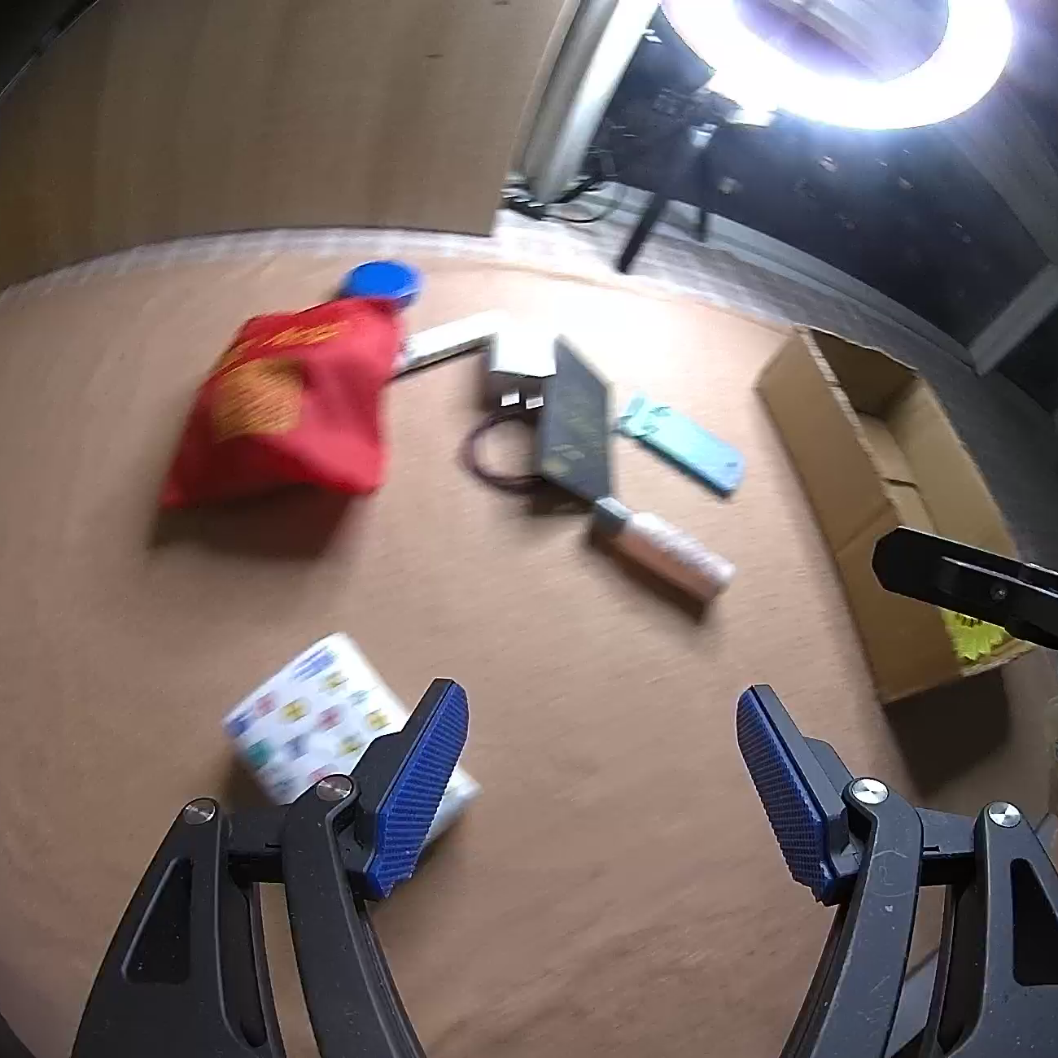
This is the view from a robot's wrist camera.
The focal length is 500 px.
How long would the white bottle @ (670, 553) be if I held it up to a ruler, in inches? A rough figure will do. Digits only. 3
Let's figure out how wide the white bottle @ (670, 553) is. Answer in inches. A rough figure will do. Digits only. 1
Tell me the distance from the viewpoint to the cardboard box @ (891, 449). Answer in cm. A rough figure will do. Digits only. 39
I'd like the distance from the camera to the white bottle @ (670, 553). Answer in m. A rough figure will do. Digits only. 0.23
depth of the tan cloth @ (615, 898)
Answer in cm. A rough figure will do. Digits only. 16
